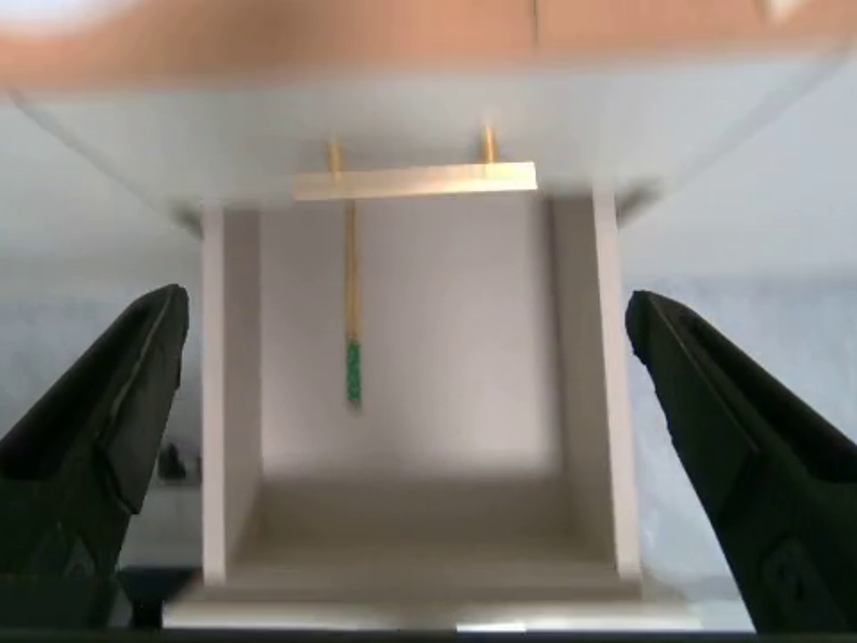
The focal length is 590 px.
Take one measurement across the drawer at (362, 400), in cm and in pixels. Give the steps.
Physical span ≈ 32.7 cm
Edge pixels: (204, 403), (626, 395)
Span in pixels = sqrt((626 - 204)^2 + (403 - 395)^2) = 422 px
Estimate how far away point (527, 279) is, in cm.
58.3
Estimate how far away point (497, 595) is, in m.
0.43
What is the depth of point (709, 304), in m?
0.92
